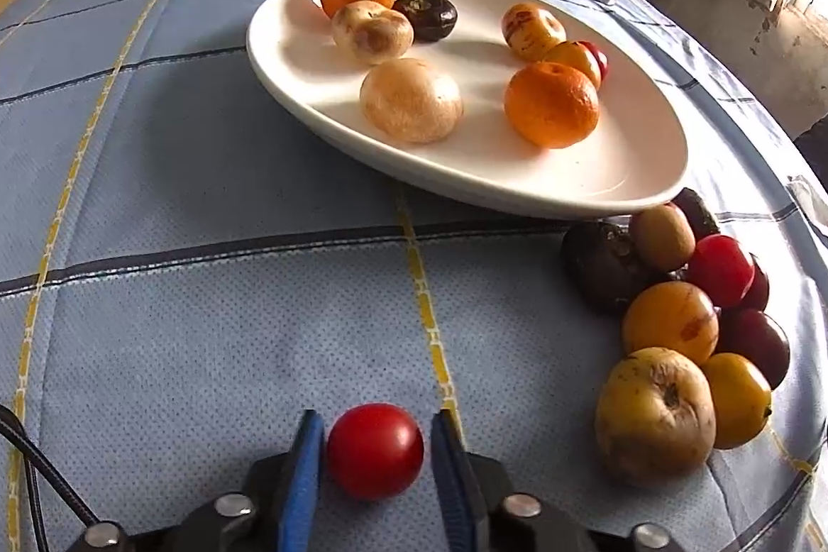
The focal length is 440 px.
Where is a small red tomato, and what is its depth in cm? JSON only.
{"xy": [375, 449], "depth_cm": 10.9}
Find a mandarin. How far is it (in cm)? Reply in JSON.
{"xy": [549, 100], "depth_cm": 17.0}
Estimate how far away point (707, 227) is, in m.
0.167
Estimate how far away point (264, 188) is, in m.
0.178
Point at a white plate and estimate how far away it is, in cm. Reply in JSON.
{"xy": [628, 167], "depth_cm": 20.1}
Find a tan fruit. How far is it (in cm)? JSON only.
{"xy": [655, 426], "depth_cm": 10.9}
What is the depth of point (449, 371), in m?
0.148
